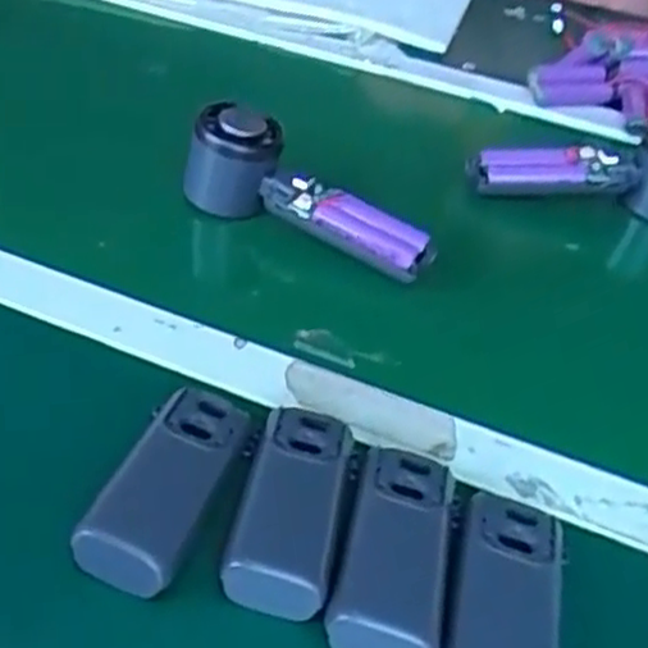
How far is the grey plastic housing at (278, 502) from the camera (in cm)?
37.3
